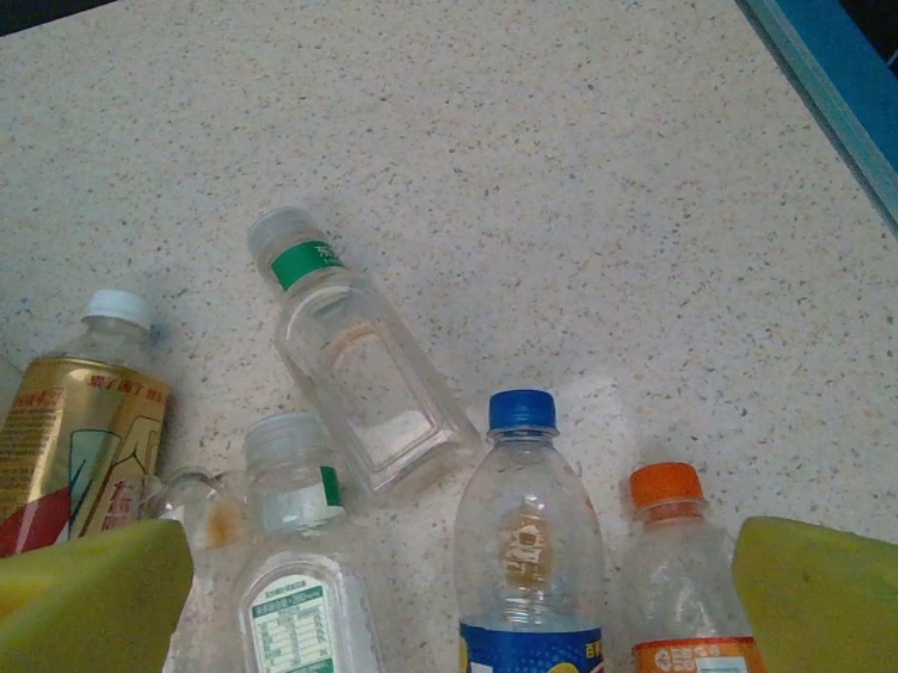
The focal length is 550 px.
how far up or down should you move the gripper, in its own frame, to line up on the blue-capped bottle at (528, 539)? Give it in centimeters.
Down: 9 centimeters.
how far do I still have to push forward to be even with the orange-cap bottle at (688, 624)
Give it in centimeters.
6 centimeters.
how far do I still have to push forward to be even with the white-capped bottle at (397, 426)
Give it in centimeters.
12 centimeters.
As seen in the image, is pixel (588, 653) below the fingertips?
Yes.
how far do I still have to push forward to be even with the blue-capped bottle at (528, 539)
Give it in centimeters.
9 centimeters.
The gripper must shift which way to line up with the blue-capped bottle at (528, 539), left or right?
Right.
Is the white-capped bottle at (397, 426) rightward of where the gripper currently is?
No.
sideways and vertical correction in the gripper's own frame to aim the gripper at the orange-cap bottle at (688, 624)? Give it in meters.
Right: 0.08 meters / down: 0.11 meters.
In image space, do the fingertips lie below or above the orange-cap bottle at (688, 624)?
Above.
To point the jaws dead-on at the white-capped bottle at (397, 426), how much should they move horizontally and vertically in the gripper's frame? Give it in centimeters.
Left: 2 centimeters / down: 6 centimeters.
